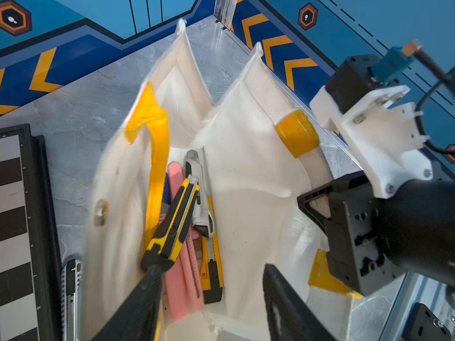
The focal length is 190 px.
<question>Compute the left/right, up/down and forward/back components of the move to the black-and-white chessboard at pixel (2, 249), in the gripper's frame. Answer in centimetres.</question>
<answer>27.0 to the left, then 10.9 down, then 11.0 forward</answer>
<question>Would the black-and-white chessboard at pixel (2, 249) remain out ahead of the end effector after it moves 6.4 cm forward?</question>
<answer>Yes.</answer>
